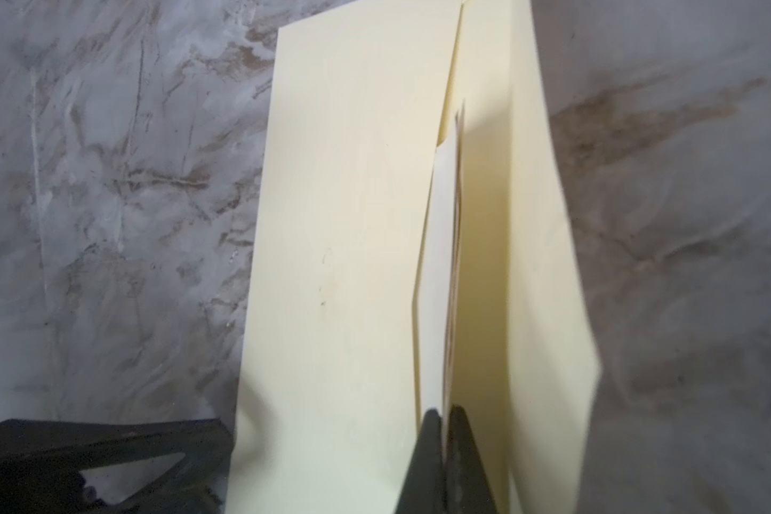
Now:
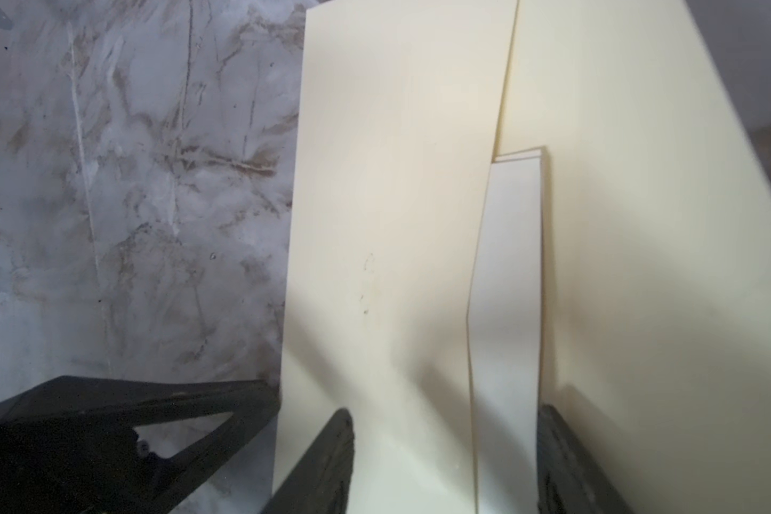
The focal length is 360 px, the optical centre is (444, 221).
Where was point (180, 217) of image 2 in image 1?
[125, 234]
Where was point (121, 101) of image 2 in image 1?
[76, 135]
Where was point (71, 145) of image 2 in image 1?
[28, 179]
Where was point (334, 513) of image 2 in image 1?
on the gripper
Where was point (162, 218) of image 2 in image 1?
[109, 237]
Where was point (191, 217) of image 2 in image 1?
[134, 233]
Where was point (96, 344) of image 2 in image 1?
[40, 367]
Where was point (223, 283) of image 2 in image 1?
[160, 290]
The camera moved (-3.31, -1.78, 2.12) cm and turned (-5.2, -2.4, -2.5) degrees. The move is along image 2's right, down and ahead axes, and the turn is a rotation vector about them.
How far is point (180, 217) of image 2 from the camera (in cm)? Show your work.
Match in image 1: (125, 234)
Lens distortion: small
With the camera's turn undone = (125, 234) rotated by (5.2, 2.4, 2.5) degrees = (151, 188)
Shift in x = 151 - 180 = -29 px
Pixels from centre = 151 - 444 = -293 px
Depth = (focal length * move right - pixels from centre * move ahead) / shift = (360 * (-3.31) - (-293) * 2.12) / (-29) = (-1191.6 - (-621.16)) / (-29) = -570.44 / (-29) = 19.7 cm
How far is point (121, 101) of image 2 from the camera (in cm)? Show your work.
Match in image 1: (76, 135)
Lens distortion: small
With the camera's turn undone = (76, 135) rotated by (5.2, 2.4, 2.5) degrees = (101, 88)
Shift in x = 101 - 121 = -20 px
Pixels from centre = 101 - 444 = -343 px
Depth = (focal length * move right - pixels from centre * move ahead) / shift = (360 * (-3.31) - (-343) * 2.12) / (-20) = (-1191.6 - (-727.16)) / (-20) = -464.44 / (-20) = 23.2 cm
